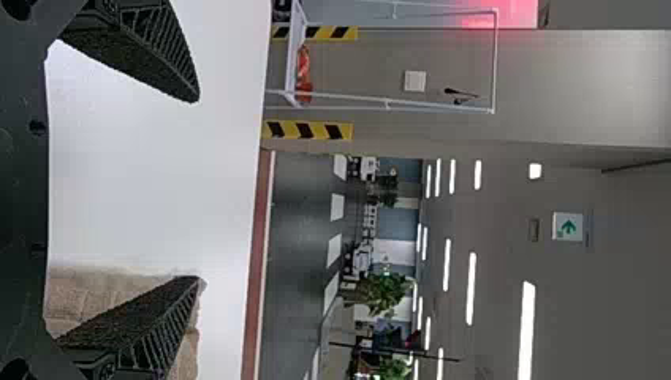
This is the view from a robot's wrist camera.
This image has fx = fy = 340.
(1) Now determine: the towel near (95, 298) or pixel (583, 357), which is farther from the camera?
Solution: pixel (583, 357)
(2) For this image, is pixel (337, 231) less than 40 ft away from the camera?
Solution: Yep
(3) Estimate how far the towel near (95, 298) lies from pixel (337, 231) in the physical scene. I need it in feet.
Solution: 25.1
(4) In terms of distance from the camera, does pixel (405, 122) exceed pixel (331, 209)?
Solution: Nope
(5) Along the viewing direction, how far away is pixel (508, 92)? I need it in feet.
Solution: 6.6
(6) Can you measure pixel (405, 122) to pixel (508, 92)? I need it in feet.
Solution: 2.0
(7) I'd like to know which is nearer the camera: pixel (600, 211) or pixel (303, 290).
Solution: pixel (600, 211)
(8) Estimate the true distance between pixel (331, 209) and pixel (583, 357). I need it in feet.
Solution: 15.5
